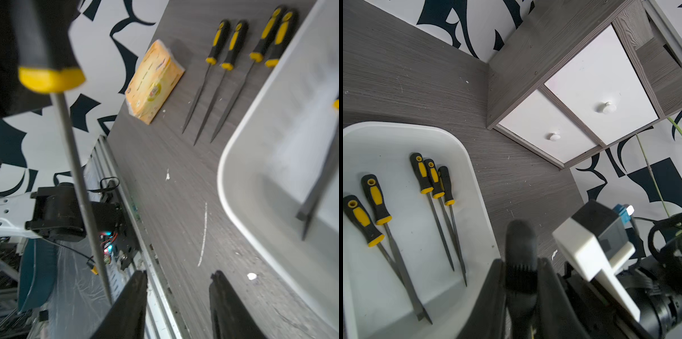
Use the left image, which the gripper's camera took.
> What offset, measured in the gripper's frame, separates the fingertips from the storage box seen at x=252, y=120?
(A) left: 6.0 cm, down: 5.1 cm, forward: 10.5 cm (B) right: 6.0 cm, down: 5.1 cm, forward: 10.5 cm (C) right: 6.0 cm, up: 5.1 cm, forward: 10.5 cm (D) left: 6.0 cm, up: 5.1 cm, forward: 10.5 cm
(C)
